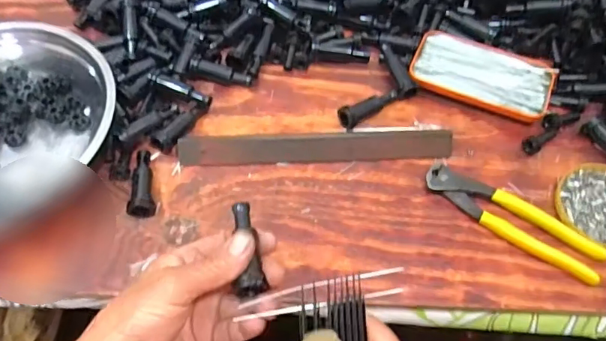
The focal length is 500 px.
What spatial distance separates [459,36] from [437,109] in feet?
0.32

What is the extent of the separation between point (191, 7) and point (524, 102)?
379 millimetres

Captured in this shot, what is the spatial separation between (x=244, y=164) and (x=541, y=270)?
0.29 meters

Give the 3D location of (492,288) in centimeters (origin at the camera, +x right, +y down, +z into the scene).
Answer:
(16.3, 10.2, 42.7)

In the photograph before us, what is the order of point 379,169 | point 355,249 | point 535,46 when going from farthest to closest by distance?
point 535,46 > point 379,169 > point 355,249

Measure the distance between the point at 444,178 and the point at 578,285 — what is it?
0.14m

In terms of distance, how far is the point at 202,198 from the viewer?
1.549 feet

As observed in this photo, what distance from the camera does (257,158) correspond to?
1.597 ft

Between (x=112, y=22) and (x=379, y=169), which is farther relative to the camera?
(x=112, y=22)

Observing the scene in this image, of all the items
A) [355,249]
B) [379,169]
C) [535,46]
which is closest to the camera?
[355,249]

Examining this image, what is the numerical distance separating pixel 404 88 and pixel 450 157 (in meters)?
0.09

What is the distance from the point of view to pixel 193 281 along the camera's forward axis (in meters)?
0.31

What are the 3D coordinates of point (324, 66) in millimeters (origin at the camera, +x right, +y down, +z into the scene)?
(24, -119, 559)

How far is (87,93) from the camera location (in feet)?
1.71

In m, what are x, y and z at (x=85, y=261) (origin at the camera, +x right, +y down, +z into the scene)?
(-0.192, 0.080, 0.447)

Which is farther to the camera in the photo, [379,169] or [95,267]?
[379,169]

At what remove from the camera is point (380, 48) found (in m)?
0.55

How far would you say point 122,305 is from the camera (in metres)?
0.30

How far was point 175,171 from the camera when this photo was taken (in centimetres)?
48.3

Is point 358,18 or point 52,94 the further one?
point 358,18

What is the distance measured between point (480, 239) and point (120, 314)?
309 mm

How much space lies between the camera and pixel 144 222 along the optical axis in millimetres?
458

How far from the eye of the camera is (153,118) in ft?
1.61
